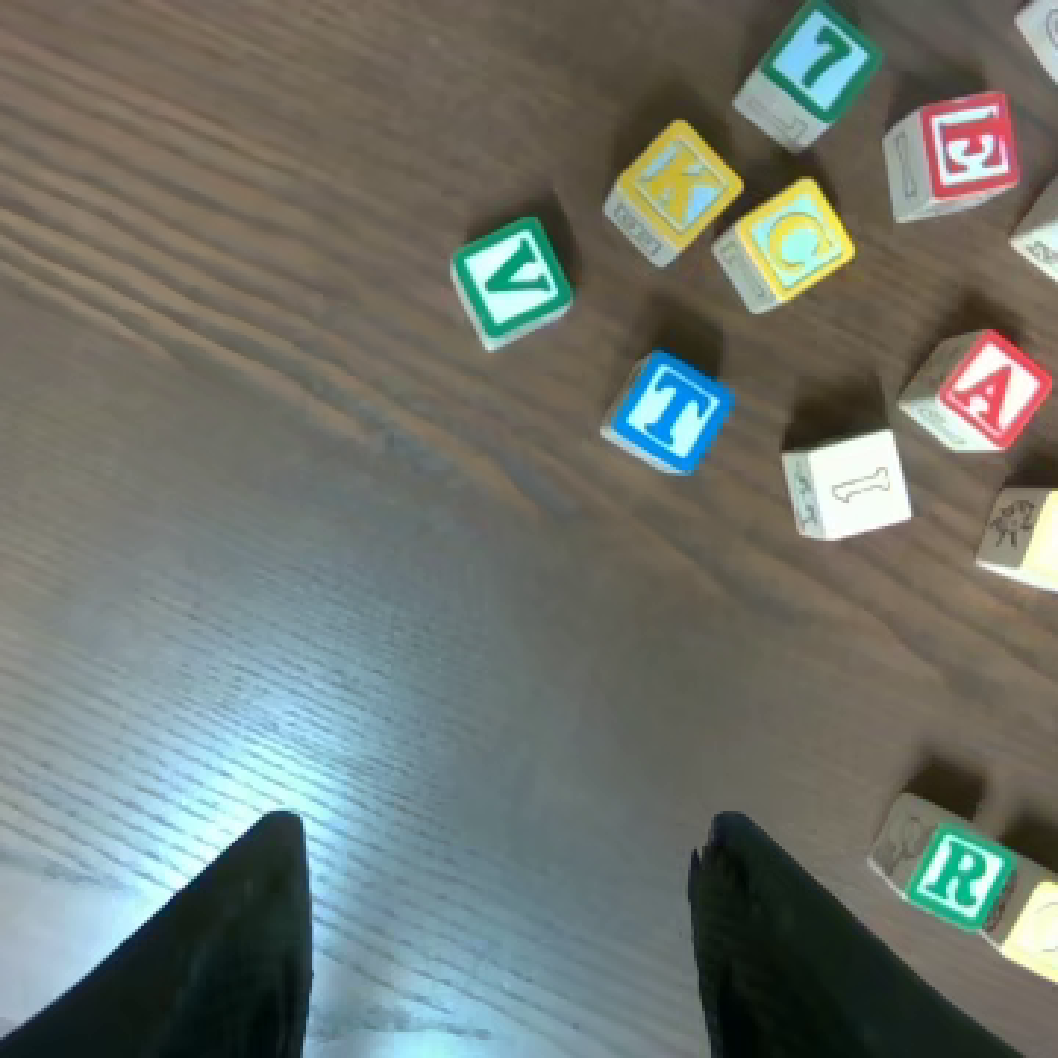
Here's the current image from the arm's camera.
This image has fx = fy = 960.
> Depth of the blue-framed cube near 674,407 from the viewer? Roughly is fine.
~12 inches.
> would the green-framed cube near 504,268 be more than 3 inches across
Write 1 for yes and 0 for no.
0
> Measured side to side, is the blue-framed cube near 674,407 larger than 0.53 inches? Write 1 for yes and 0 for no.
1
